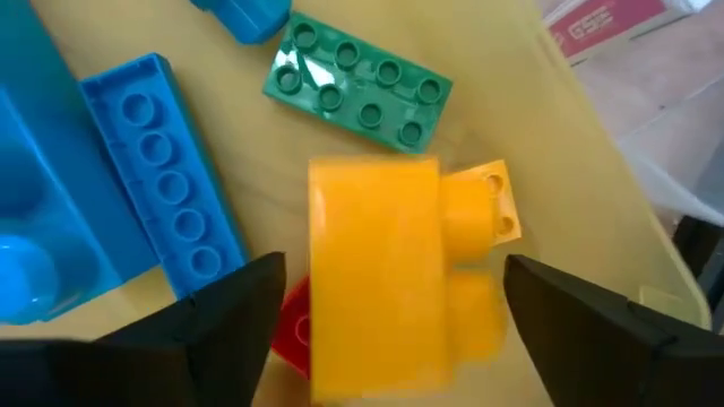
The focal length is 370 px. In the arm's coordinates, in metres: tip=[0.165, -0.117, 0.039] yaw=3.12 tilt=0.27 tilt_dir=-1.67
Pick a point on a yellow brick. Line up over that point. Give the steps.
Yellow brick: pixel (389, 282)
Where the gripper would land: (398, 268)
Error right in the image ≈ -0.003 m
Error up in the image ≈ -0.001 m
Image right, in the arm's axes = (cos(yaw), sin(yaw)) = (cos(3.12), sin(3.12)) = (-1.000, 0.022)
Image up, in the arm's axes = (-sin(yaw), cos(yaw)) = (-0.022, -1.000)
Move = error right · image right + error up · image up = -0.003 · (-1.000, 0.022) + (-0.001) · (-0.022, -1.000) = (0.003, 0.001) m
Goal = tip + move = (0.165, -0.117) + (0.003, 0.001) = (0.168, -0.116) m
Distance to move = √(0.003² + 0.001²) = 0.003 m
Lined up already (within 0.02 m)? 0.003 < 0.02, so yes
